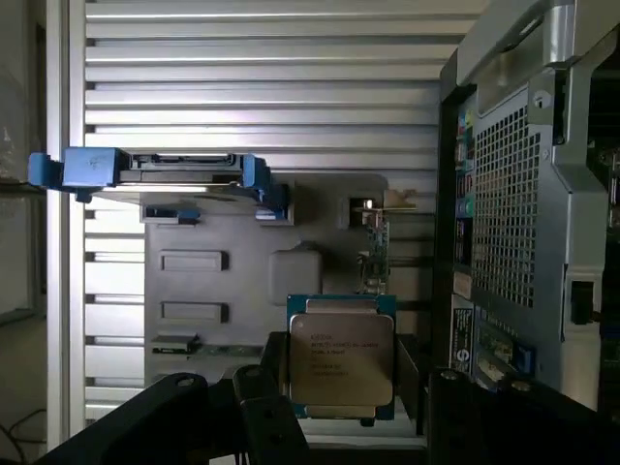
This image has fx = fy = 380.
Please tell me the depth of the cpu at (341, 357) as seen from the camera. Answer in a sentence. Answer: It's about 139 millimeters away.
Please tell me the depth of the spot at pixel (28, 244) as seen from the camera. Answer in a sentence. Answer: It's about 1108 millimeters away.
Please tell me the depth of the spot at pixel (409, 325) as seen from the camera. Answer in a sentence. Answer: It's about 340 millimeters away.
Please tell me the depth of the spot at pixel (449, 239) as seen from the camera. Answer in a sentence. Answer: It's about 322 millimeters away.
